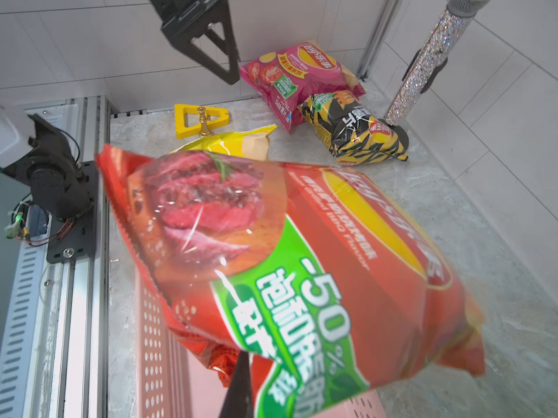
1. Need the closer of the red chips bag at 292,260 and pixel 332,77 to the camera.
the red chips bag at 292,260
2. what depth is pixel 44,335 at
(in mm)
303 millimetres
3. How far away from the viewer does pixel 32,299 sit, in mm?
324 millimetres
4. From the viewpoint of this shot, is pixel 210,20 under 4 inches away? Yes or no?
no
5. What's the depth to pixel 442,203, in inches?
20.8 inches
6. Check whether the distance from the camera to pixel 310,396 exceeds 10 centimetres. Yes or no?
no
